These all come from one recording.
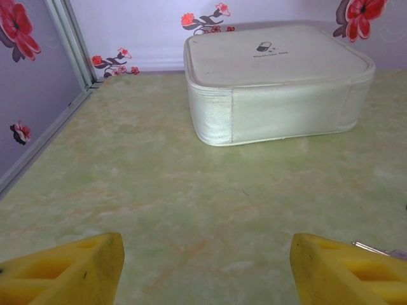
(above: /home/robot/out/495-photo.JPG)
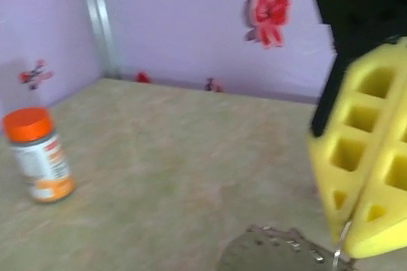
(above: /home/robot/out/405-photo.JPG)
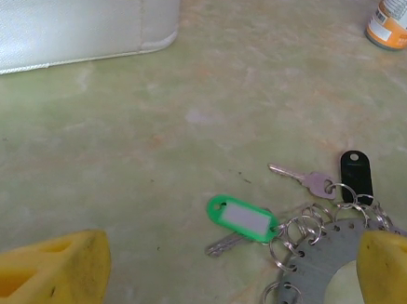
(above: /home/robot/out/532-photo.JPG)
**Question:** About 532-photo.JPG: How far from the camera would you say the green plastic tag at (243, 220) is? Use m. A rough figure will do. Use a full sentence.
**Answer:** The camera is separated from the green plastic tag at (243, 220) by 0.24m.

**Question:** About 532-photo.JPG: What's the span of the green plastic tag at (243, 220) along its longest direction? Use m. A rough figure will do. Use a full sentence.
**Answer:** From one end to the other, the green plastic tag at (243, 220) is roughly 0.05m.

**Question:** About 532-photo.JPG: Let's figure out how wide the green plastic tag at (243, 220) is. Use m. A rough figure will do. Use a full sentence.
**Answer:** In reality, the green plastic tag at (243, 220) is 0.02m wide.

